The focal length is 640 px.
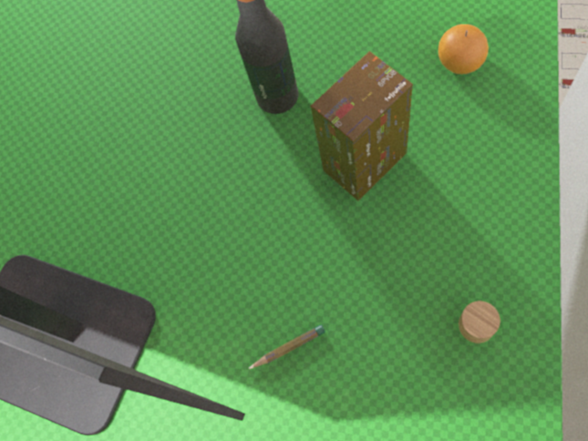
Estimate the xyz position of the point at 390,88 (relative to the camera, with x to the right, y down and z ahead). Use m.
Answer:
(0.103, -0.140, 0.677)

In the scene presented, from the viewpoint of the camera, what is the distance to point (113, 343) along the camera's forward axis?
2.571ft

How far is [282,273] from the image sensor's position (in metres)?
0.798

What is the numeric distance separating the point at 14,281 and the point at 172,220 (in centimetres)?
21.3

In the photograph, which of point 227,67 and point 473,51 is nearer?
point 473,51

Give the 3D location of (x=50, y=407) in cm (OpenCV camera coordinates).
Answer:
(-28.5, 22.0, 76.7)

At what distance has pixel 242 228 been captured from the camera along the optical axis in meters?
0.826

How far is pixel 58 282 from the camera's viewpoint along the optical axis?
32.31 inches

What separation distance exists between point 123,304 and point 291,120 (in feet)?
1.062

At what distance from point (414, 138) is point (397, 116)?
13.8 centimetres

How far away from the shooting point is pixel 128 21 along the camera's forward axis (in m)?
0.963

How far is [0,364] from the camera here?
0.793 meters

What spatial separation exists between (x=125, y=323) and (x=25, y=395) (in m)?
0.142

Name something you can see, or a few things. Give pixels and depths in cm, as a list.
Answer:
- bottle (263, 46): 74.0 cm
- monitor (87, 327): 79.5 cm
- pencil (290, 345): 75.6 cm
- box (363, 124): 66.6 cm

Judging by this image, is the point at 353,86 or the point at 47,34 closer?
the point at 353,86

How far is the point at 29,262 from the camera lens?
835mm

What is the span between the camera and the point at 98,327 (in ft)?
2.603
